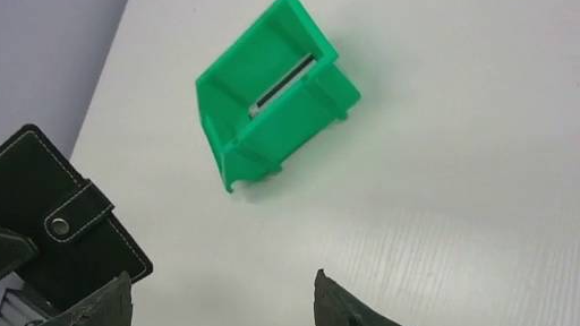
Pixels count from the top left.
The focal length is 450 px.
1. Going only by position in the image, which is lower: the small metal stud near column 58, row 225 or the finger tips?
the finger tips
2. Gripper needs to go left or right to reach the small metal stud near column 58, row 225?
left
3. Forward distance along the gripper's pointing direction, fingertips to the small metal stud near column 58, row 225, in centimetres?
8.2 centimetres
